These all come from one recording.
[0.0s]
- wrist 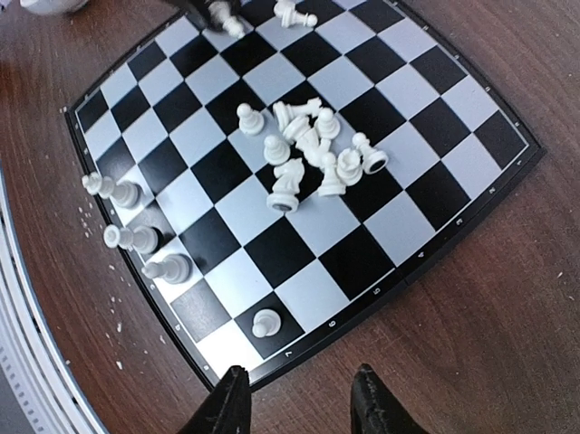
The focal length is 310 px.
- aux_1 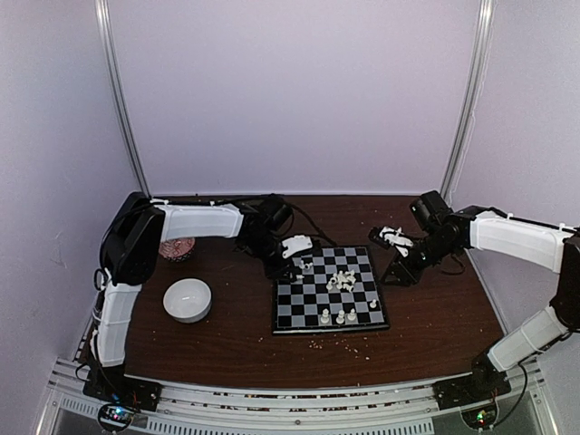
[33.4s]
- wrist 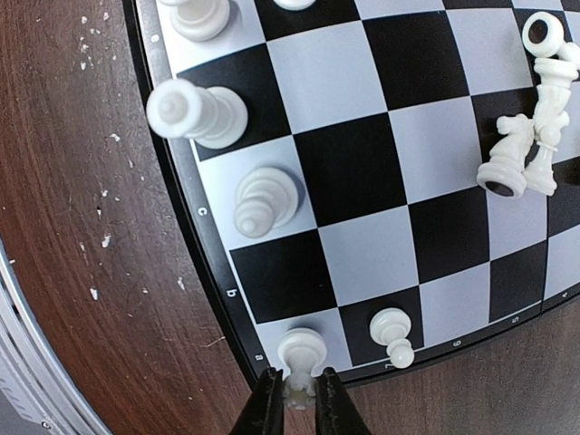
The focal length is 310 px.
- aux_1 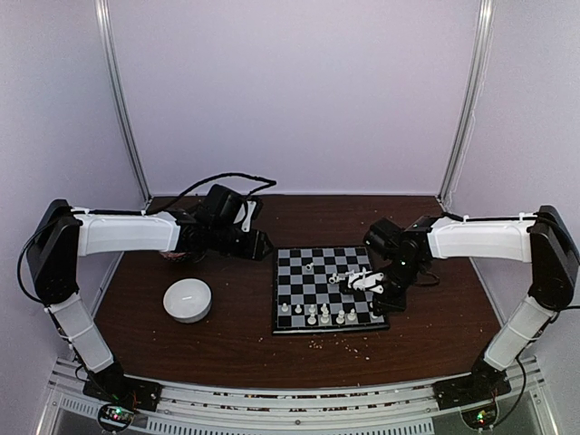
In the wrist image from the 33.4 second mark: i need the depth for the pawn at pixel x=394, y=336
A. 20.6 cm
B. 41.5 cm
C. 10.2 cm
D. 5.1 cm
C.
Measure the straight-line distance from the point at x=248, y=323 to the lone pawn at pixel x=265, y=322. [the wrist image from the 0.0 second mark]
1.7 cm
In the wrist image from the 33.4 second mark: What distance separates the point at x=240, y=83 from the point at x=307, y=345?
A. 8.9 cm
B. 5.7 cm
A.
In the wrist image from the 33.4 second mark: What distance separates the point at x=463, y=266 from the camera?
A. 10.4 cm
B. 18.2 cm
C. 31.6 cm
A.
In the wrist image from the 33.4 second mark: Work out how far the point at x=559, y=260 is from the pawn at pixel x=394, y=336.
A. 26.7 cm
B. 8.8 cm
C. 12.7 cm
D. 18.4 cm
B.
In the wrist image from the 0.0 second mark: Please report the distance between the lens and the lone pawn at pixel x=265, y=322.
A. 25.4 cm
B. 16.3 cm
B.
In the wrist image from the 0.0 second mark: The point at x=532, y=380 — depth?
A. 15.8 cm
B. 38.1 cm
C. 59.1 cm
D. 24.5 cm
A.
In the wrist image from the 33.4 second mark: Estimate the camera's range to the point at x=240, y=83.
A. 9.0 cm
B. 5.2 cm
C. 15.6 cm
A.
